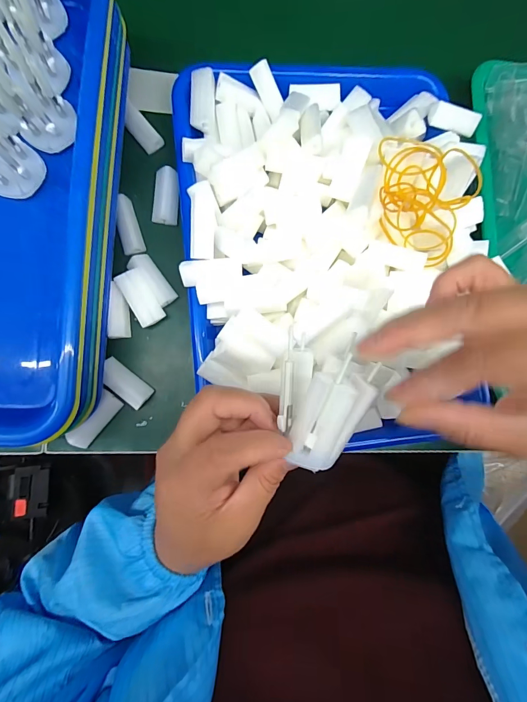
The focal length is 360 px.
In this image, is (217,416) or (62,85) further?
(62,85)

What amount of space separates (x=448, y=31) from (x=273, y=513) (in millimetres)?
870

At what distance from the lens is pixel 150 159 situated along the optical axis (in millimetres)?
317

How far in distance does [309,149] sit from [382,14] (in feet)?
2.187

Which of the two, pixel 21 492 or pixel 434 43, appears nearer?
pixel 21 492

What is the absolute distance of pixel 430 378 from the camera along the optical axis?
0.502 ft

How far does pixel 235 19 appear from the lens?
750 mm

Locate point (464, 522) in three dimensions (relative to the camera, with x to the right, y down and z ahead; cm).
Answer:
(16.1, 13.7, 28.3)

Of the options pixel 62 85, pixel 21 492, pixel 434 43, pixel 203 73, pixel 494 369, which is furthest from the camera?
pixel 434 43

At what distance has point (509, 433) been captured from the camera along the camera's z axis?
6.00 inches

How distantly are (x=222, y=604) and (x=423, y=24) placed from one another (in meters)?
0.950

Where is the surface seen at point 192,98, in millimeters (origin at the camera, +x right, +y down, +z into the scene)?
(-58, -207, 295)

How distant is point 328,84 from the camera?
31.7cm

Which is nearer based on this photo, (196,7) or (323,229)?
(323,229)

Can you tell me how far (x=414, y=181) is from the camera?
0.289 metres

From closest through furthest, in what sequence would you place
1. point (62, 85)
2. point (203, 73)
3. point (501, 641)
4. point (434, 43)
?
point (501, 641) < point (62, 85) < point (203, 73) < point (434, 43)

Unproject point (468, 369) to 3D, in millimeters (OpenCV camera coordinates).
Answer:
(83, 8, 143)

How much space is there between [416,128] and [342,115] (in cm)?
6.2

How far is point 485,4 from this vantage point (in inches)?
23.67

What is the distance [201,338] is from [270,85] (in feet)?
0.722

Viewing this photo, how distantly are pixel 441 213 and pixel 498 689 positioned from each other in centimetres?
29.2

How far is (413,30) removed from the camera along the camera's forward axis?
68.0 centimetres

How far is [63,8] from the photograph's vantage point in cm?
25.9
